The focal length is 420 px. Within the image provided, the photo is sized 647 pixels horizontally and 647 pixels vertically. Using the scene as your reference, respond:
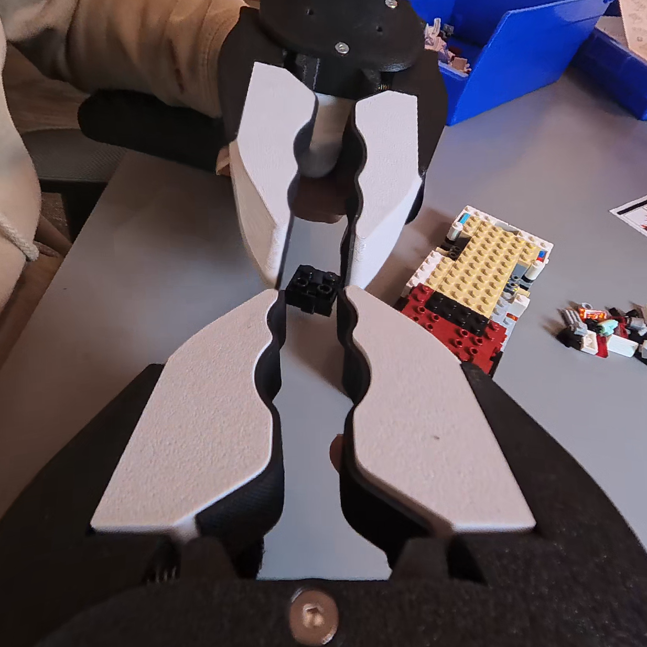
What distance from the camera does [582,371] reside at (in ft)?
0.811

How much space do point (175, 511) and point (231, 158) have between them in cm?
12.6

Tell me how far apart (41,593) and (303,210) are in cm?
18.8

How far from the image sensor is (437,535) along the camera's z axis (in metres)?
0.063

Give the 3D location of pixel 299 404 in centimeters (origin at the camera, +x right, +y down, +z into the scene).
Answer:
(-1.2, 4.0, 20.4)

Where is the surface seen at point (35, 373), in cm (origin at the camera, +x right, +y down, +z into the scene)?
(-13.4, 2.3, 19.2)

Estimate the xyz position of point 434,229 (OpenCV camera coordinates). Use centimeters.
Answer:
(8.1, -6.9, 31.4)

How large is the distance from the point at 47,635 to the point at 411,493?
5.2 centimetres

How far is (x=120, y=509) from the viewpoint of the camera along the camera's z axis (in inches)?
2.54

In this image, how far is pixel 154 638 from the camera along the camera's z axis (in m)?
0.047

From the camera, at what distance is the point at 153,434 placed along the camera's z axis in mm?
77

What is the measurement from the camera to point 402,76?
0.180 meters

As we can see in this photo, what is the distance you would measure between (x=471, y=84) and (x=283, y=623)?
446mm

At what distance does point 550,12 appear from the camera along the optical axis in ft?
1.306

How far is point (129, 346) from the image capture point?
0.686ft

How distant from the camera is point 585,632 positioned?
0.172 ft
